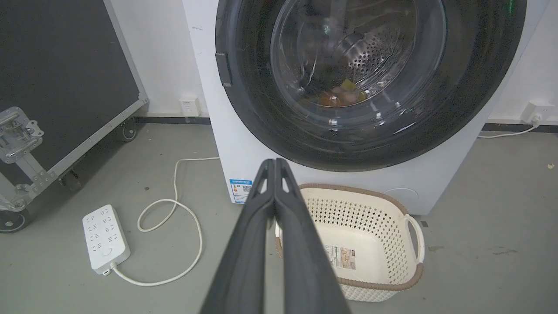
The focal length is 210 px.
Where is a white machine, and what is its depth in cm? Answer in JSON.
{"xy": [353, 84], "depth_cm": 45.7}
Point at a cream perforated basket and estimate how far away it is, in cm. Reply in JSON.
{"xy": [361, 218], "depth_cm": 60.8}
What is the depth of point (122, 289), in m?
0.54
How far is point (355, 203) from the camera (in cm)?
58.8
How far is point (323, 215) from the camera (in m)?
0.64
